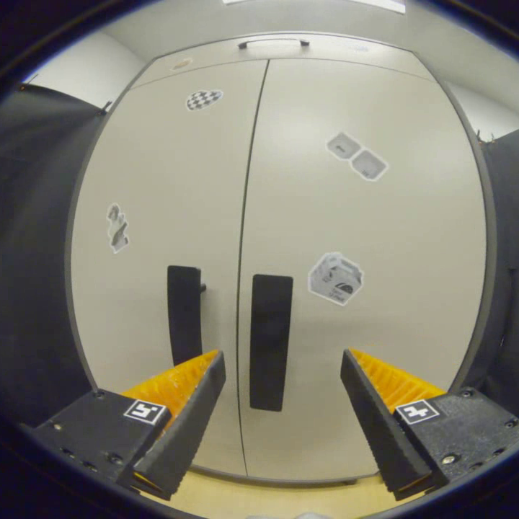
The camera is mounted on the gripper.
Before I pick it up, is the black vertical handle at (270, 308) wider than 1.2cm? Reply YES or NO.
YES.
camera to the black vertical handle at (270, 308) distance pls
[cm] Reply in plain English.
In camera coordinates, the black vertical handle at (270, 308) has a depth of 17.1cm.
